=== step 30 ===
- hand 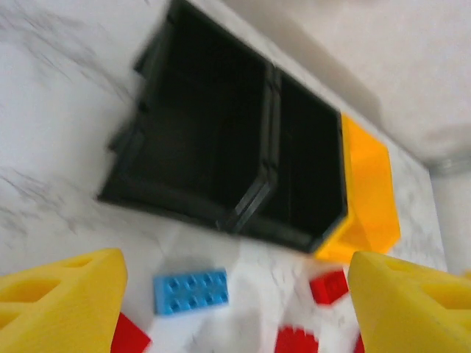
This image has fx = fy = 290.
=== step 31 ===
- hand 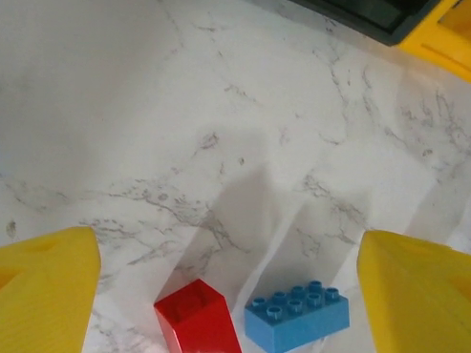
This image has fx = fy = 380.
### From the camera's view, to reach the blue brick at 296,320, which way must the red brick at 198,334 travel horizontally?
Right.

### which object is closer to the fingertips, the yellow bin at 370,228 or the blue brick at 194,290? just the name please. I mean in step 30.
The blue brick.

